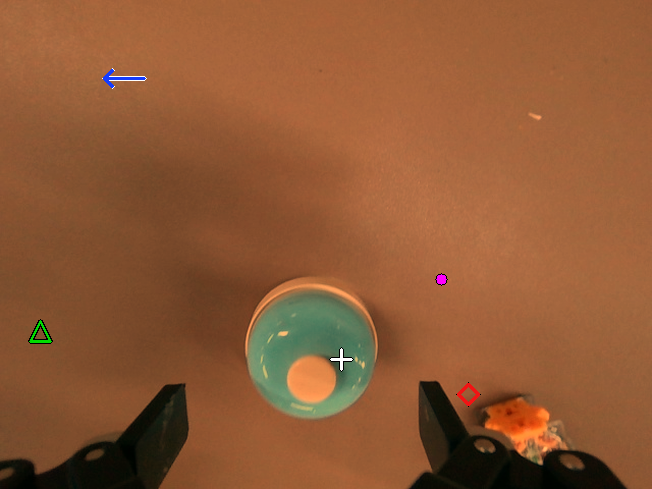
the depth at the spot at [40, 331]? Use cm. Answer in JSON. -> {"answer_cm": 19.5}
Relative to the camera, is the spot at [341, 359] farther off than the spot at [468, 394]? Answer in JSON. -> {"answer": false}
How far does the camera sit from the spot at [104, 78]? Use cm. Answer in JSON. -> {"answer_cm": 17.9}
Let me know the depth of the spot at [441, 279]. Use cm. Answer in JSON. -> {"answer_cm": 19.4}
